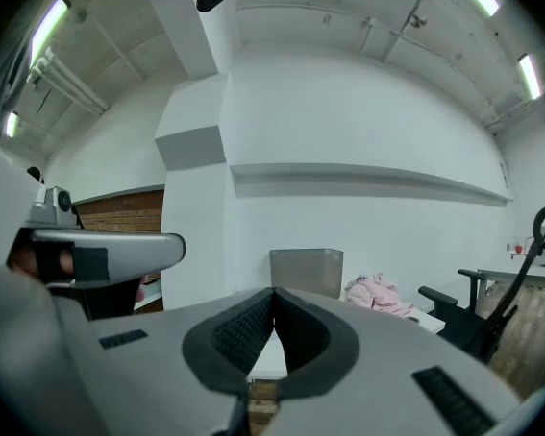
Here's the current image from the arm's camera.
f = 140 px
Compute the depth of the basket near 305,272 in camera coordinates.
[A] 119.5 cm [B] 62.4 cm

[B] 62.4 cm

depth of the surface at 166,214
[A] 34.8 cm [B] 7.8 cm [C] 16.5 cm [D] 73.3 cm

[D] 73.3 cm

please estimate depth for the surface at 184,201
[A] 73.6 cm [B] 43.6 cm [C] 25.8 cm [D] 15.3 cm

[A] 73.6 cm

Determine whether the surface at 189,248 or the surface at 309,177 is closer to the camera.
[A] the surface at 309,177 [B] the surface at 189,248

[B] the surface at 189,248

